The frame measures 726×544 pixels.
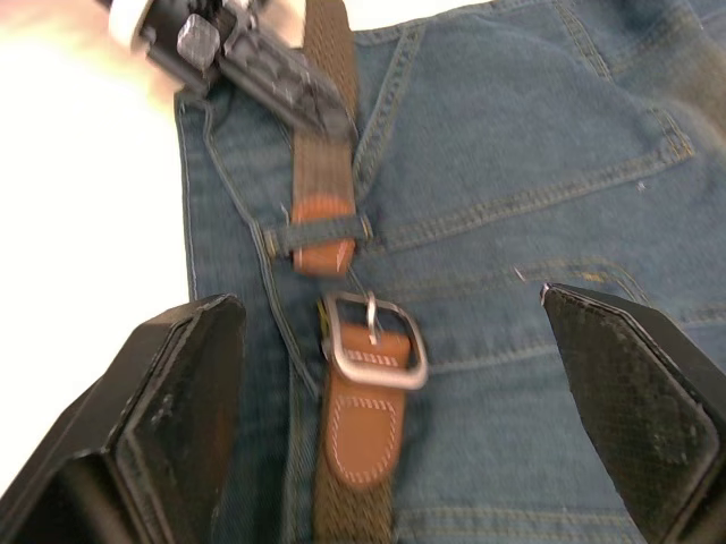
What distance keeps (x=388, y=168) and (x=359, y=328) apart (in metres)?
0.10

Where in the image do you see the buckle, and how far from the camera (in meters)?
(374, 343), 0.174 meters

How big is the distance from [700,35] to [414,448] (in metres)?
0.32

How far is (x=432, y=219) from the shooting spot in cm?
23.1

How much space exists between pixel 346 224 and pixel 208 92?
0.09m

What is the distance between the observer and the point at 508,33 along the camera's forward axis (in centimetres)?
28.8

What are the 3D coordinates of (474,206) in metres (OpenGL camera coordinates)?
(0.060, 0.032, -0.236)

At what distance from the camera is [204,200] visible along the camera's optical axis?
0.22m

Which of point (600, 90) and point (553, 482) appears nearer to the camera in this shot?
point (553, 482)

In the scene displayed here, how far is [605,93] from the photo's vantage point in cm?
27.6

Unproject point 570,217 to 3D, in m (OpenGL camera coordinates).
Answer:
(0.111, 0.027, -0.236)

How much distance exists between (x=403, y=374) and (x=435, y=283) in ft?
0.19

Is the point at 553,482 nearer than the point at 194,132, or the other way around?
the point at 553,482

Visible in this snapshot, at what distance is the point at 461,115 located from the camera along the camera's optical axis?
10.28 inches

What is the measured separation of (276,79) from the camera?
20.0cm

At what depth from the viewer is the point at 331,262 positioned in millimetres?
198

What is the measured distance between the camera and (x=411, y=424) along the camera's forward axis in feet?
0.61
